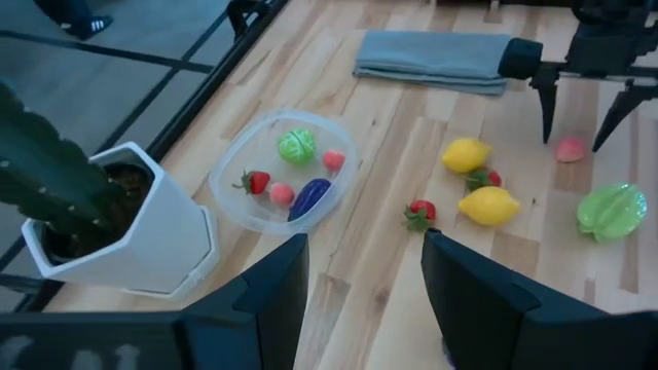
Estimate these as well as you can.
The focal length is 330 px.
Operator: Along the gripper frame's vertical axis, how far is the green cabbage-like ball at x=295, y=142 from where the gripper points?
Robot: Down by 3.6 centimeters.
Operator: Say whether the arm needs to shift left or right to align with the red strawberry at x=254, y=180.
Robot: Left.
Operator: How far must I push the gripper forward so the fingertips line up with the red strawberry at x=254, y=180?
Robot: About 31.2 centimeters.
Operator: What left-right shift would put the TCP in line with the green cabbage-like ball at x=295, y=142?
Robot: Left by 5.9 centimeters.
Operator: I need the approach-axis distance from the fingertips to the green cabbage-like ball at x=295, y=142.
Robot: About 33.2 centimeters.
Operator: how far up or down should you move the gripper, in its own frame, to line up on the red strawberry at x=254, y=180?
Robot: Down by 8.2 centimeters.
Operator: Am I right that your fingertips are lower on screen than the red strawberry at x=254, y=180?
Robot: Yes.
